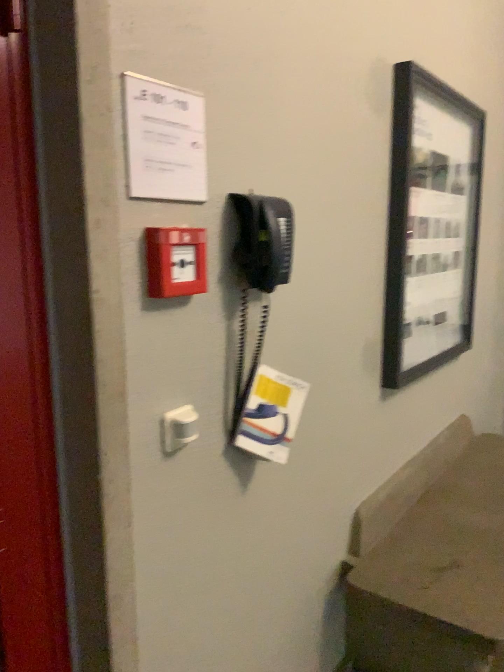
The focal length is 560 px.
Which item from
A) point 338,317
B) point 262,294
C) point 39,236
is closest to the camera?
point 39,236

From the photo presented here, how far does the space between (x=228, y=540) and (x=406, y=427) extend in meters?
1.15

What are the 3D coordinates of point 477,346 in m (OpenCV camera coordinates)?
(1.23, 0.10, 3.04)

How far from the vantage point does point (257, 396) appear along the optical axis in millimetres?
1341

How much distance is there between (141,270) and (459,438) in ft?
7.10

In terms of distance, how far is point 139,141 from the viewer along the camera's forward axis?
1.02 m

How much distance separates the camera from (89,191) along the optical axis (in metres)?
0.93

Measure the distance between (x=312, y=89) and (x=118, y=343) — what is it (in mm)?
898

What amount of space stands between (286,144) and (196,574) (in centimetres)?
104

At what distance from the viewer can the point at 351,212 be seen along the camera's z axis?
171 cm

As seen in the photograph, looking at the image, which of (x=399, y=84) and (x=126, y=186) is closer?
(x=126, y=186)

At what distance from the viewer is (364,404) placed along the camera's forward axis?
1913 mm

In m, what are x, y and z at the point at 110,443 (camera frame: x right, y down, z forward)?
(-0.25, 0.20, 0.99)

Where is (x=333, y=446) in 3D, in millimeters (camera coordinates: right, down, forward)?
(257, 366, 1747)

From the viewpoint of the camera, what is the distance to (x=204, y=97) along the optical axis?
114 centimetres

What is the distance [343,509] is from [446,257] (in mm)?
1146

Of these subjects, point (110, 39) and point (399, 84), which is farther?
point (399, 84)

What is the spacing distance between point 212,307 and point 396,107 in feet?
3.60

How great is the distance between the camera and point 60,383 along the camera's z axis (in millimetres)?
984

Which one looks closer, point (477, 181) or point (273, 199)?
point (273, 199)

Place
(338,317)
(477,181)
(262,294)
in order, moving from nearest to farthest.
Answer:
(262,294) < (338,317) < (477,181)

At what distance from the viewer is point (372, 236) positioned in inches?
72.4

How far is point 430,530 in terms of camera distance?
6.76ft
